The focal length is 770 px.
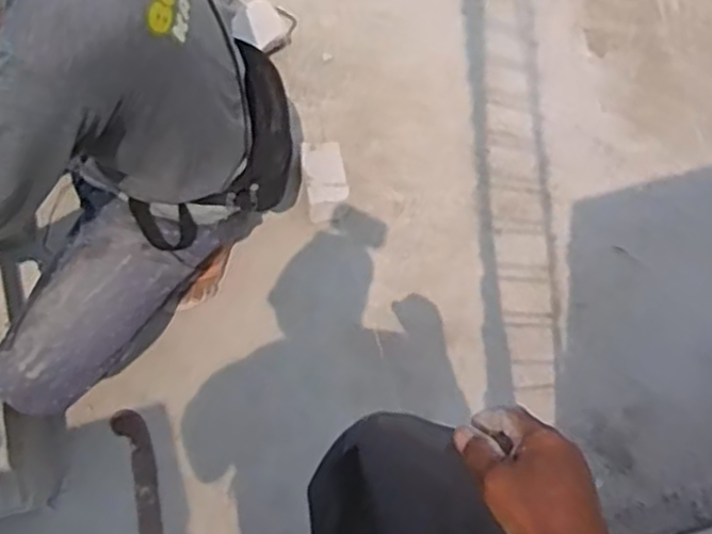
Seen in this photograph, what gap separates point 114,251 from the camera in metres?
1.127

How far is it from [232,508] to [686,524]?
77.3 cm

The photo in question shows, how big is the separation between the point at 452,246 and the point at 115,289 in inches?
25.84

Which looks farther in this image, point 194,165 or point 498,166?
point 498,166

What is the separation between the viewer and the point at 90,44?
0.714 m

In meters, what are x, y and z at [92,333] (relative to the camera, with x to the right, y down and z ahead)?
(-0.383, 0.096, 1.107)

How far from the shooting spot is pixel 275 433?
4.484 ft

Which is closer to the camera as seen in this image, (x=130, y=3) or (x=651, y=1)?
(x=130, y=3)

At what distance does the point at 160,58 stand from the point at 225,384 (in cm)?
74.1

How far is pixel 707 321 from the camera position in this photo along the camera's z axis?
149.0 centimetres

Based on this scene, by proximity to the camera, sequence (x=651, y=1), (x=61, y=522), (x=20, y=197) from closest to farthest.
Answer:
(x=20, y=197), (x=61, y=522), (x=651, y=1)

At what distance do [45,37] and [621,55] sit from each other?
1.302 m

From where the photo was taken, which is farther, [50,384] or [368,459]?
[50,384]

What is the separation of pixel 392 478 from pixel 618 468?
2.796ft

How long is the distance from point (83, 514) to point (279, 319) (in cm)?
47.9

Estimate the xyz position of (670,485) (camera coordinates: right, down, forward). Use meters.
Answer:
(0.553, 0.384, 1.393)

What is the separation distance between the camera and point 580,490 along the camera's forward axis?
49.9 centimetres

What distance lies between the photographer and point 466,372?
1.393m

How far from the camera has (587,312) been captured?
4.861 feet

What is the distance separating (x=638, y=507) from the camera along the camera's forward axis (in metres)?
1.386

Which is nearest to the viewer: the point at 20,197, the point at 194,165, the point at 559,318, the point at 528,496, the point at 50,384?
the point at 528,496

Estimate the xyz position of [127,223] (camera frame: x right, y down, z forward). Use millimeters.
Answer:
(-338, -65, 1127)

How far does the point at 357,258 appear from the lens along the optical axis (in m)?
1.467
